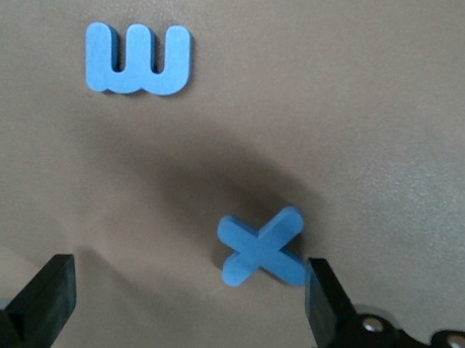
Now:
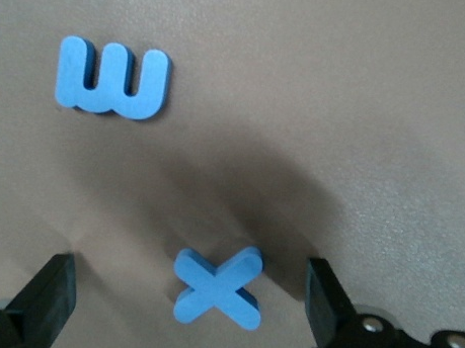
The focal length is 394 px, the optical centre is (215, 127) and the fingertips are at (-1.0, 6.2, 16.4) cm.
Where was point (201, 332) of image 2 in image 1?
[250, 294]
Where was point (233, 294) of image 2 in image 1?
[277, 253]
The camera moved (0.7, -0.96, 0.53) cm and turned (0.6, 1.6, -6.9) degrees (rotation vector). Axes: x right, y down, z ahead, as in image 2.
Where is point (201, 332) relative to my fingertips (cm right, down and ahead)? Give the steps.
Same point in image 1: (250, 294)
Lens distortion: small
With the camera's turn undone = (250, 294) rotated by (-0.6, -1.6, 6.9) degrees = (218, 301)
Shift in y = 301 - 332 = -31 px
Pixels from centre = 301 - 127 = 174 px
Depth = (focal length · move down - pixels from centre · move ahead) / shift = (394 · (-0.96) - 174 · 0.53) / (-31) = (-378.24 - 92.22) / (-31) = -470.46 / (-31) = 15.2 cm
Right of the camera = (x - centre x) · depth / focal length = (201 - 215) · 15.2 / 394 = -0.5 cm
Down from the camera = (y - centre y) · depth / focal length = (332 - 127) · 15.2 / 394 = 7.9 cm
Offset = (right, down, depth) - fingertips = (-0.5, 7.9, 15.2) - (-1.0, 6.2, 16.4) = (0.5, 1.7, -1.2) cm
Between the fingers? maybe
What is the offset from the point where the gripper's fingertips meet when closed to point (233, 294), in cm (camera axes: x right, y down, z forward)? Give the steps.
Same point in image 1: (277, 253)
Lens distortion: small
With the camera's turn undone = (277, 253) rotated by (-0.6, -1.6, 6.9) degrees = (250, 263)
Shift in y = 263 - 294 = -31 px
Pixels from centre = 263 - 127 = 136 px
Depth = (focal length · move down - pixels from centre · move ahead) / shift = (394 · (-0.96) - 136 · 0.53) / (-31) = (-378.24 - 72.08) / (-31) = -450.32 / (-31) = 14.5 cm
Right of the camera = (x - centre x) · depth / focal length = (233 - 215) · 14.5 / 394 = 0.7 cm
Down from the camera = (y - centre y) · depth / focal length = (294 - 127) · 14.5 / 394 = 6.1 cm
Offset = (right, down, depth) - fingertips = (0.7, 6.1, 14.5) - (-1.0, 6.2, 16.4) = (1.7, -0.1, -1.9) cm
Between the fingers? yes
